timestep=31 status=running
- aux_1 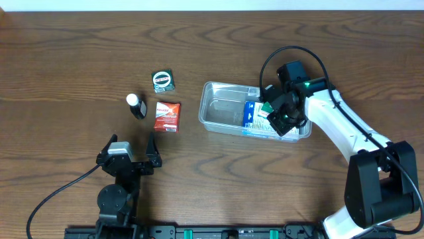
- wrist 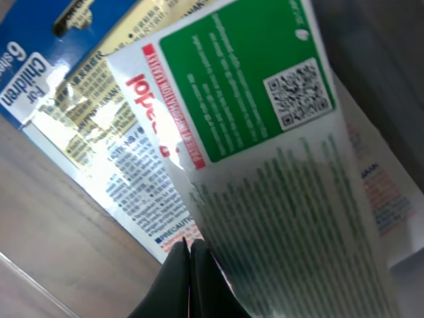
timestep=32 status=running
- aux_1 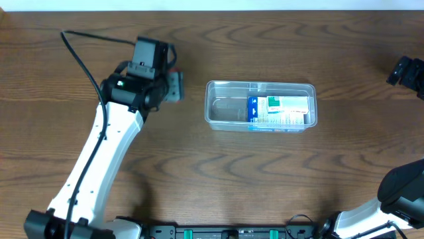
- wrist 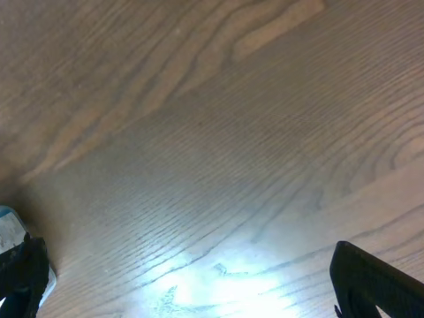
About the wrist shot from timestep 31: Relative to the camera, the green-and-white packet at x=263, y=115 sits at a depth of 3.2 inches.
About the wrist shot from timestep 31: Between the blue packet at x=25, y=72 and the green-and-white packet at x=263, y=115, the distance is 3.2 inches.
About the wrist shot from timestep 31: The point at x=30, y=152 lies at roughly 5.5 inches from the camera.
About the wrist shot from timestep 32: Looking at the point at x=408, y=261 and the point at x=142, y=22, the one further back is the point at x=408, y=261.
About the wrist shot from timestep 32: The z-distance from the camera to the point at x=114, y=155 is 11.8 inches.
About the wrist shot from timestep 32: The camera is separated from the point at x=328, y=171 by 12.2 inches.
